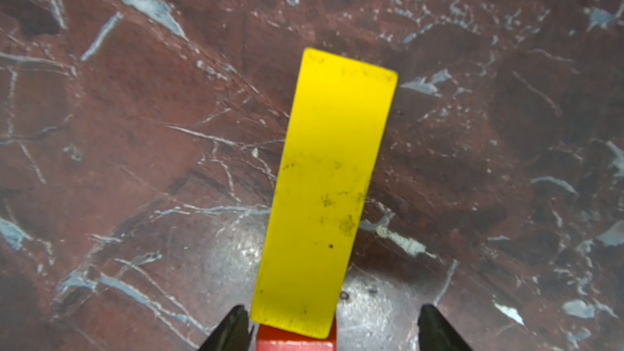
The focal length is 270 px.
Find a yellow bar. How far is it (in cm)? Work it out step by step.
Location: (344, 90)
Endpoints: (282, 328), (352, 60)
Apparent size = √((352 − 282)² + (328 − 60)²) = 277 px
Real size ≈ 8.9 cm
Depth = focal length × real size / apparent size = 270 × 8.9 / 277 = 8.7 cm
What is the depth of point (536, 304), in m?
0.11
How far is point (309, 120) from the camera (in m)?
0.09
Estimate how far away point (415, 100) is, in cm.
9.8
